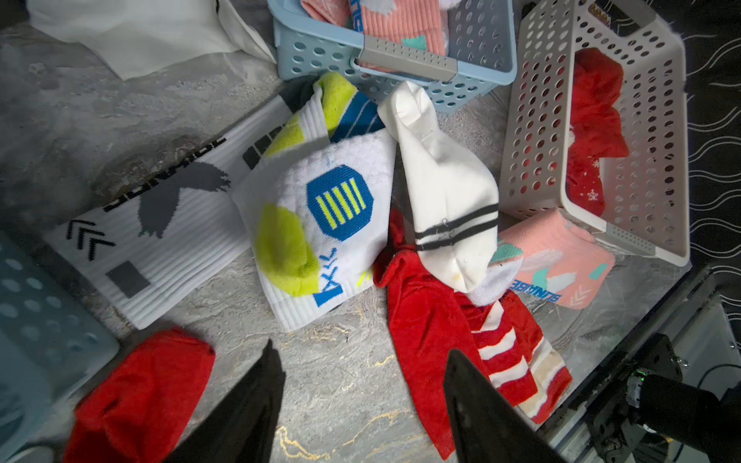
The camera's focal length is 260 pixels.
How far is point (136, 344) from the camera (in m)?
0.184
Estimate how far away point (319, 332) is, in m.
0.229
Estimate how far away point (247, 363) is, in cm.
20.7
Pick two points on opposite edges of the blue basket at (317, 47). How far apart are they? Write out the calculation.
Actual span: about 20.5 cm
Edge pixels: (278, 56), (515, 56)
Apparent span = 515 - 278 = 237 px
